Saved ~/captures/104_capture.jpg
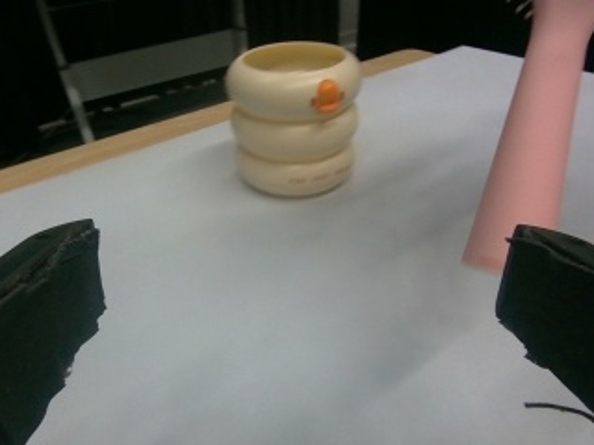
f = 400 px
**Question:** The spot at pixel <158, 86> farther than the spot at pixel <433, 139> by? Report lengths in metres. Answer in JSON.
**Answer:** {"result_m": 1.564}

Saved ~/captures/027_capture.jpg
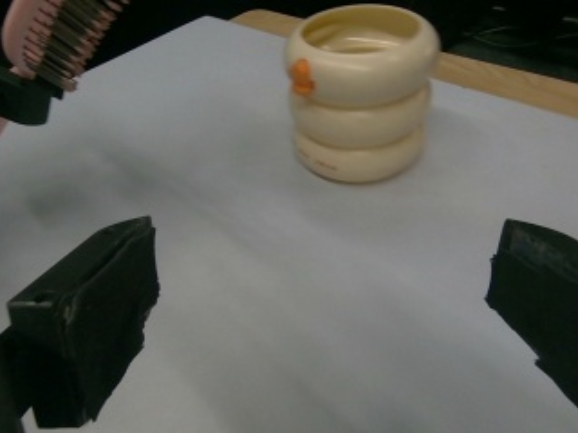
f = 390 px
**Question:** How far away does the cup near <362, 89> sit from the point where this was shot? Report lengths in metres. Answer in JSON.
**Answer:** {"result_m": 0.236}

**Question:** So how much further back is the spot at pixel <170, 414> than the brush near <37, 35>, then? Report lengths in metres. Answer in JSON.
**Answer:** {"result_m": 0.039}

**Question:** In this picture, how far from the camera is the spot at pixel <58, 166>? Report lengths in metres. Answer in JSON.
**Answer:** {"result_m": 0.354}

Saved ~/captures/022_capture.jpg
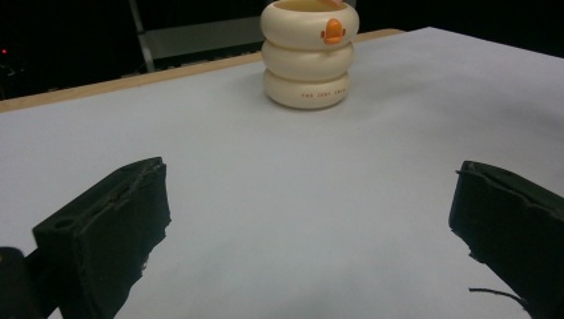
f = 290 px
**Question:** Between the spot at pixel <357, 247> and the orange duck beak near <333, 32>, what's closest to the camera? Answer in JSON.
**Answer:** {"result": "spot at pixel <357, 247>"}

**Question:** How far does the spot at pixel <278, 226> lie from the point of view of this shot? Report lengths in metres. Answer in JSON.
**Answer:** {"result_m": 0.192}

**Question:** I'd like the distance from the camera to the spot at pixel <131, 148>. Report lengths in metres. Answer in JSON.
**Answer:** {"result_m": 0.263}

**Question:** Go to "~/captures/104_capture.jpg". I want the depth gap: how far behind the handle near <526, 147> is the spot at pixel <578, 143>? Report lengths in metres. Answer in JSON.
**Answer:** {"result_m": 0.223}

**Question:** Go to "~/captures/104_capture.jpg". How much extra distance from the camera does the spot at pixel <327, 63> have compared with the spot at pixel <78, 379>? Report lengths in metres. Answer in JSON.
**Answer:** {"result_m": 0.125}

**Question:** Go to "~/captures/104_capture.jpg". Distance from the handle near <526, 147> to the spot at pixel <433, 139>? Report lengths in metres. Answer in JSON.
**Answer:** {"result_m": 0.239}

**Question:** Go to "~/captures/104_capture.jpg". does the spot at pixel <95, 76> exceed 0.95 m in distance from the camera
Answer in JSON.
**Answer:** {"result": true}

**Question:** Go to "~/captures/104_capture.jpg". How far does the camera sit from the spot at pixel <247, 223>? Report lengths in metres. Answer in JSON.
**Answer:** {"result_m": 0.301}

